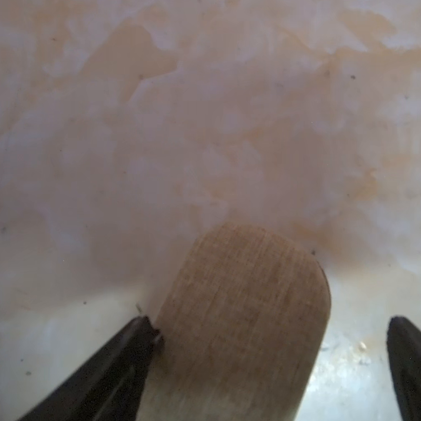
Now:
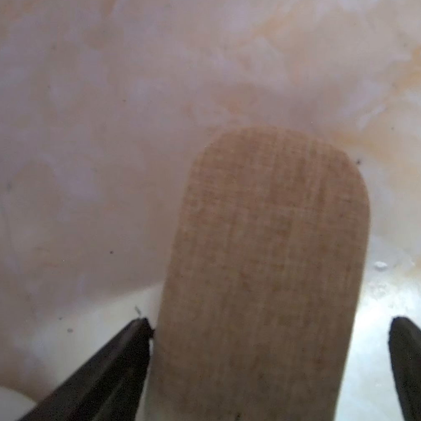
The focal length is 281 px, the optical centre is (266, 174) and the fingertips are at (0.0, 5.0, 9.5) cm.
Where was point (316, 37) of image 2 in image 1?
[291, 147]
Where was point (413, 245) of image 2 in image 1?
[352, 330]
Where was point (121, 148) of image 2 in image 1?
[113, 211]
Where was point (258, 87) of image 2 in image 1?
[239, 179]
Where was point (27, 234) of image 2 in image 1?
[9, 275]
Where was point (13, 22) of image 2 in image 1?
[42, 94]
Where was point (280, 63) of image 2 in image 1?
[259, 163]
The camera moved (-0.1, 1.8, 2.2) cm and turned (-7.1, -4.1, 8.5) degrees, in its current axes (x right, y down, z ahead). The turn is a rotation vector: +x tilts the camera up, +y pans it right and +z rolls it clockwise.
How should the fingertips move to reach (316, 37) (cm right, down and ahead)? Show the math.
Same point in image 1: (291, 147)
Lens distortion: small, but non-square pixels can throw off triangulation
Estimated depth ~ 10.3 cm
Right of the camera ~ 1.8 cm
Down from the camera ~ -4.7 cm
Offset = (right, down, depth) - fingertips = (1.8, -4.7, 10.3) - (0.0, 5.0, 9.5) = (1.8, -9.7, 0.8) cm
Between the fingers? no
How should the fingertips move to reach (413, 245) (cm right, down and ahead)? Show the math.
Same point in image 1: (352, 330)
Lens distortion: small, but non-square pixels can throw off triangulation
Estimated depth ~ 11.3 cm
Right of the camera ~ 5.9 cm
Down from the camera ~ 2.7 cm
Offset = (right, down, depth) - fingertips = (5.9, 2.7, 11.3) - (0.0, 5.0, 9.5) = (5.9, -2.3, 1.8) cm
Between the fingers? no
